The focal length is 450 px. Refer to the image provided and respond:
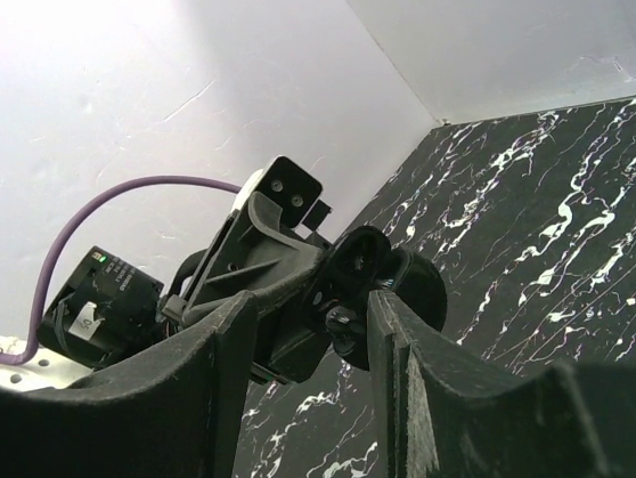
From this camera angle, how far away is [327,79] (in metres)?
0.777

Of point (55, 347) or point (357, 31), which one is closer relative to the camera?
point (55, 347)

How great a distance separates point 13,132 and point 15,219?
0.386ft

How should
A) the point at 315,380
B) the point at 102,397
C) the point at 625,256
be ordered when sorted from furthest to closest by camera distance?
the point at 315,380 > the point at 625,256 > the point at 102,397

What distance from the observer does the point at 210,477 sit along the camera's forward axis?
9.2 centimetres

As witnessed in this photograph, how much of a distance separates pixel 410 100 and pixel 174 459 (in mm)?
849

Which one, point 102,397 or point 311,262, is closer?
point 102,397

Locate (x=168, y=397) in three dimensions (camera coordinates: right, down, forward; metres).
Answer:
(-0.023, 0.024, 0.069)

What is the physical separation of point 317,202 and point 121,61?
49.4 centimetres

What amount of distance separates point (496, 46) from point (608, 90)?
16.4 cm

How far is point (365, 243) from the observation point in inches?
7.00

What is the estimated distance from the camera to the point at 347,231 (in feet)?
2.562

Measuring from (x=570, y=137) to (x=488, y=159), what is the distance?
11.6 cm

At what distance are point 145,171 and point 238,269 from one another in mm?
529

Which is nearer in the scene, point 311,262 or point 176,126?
point 311,262

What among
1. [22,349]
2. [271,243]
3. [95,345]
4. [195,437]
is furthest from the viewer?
[22,349]

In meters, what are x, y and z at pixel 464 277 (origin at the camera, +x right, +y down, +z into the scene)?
(0.159, 0.042, 0.480)

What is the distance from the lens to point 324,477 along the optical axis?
1.378 feet

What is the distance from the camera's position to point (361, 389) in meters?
0.471

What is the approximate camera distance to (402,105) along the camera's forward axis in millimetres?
838

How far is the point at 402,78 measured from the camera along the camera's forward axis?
0.831 metres

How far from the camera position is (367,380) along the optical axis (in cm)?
47.6

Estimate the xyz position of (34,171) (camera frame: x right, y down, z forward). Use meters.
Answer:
(-0.393, -0.093, 0.635)
